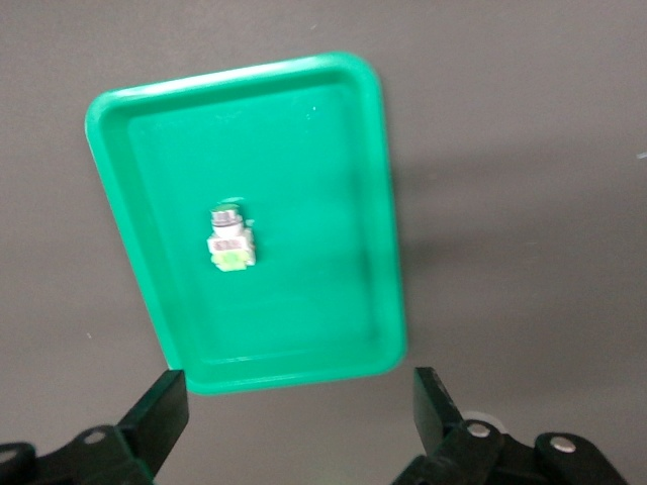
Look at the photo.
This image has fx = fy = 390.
From this vantage point, how far off is the green tray at pixel (x=281, y=138), in cm? Just the number.
Answer: 37.4
How big is the sideways gap from the hand to the green tray at pixel (x=281, y=138), and which way, in cm?
Answer: left by 3.3
To have my jaws aim straight at the green tray at pixel (x=281, y=138), which way in my camera view: up or down?
Answer: up
